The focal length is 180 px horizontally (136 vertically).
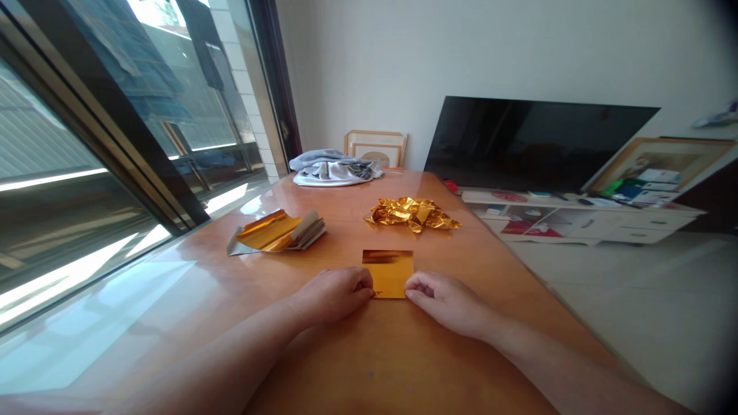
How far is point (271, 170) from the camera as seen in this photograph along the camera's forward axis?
1478 mm

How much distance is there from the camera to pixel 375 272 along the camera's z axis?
0.674 metres

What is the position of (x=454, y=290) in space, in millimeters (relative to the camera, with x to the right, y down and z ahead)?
(116, 141, 253)

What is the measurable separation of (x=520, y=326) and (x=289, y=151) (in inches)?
58.75

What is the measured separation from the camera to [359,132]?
143.9 cm

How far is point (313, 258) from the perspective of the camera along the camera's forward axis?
39.8cm

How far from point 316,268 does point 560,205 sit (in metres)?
1.897

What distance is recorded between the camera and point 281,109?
110.0cm

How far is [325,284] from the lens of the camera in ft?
0.821

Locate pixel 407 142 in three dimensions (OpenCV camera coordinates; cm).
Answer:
(29.7, -75.3, 149.0)

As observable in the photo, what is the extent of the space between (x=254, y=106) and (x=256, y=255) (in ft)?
4.296

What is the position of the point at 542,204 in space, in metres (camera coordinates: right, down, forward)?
(1.326, -0.089, 1.420)

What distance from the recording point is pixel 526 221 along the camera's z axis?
1.649 meters

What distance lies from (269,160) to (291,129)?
37.9 cm

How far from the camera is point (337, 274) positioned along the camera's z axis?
27.4 cm

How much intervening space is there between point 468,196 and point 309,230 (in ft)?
4.468

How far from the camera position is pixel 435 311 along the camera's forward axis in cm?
25.2
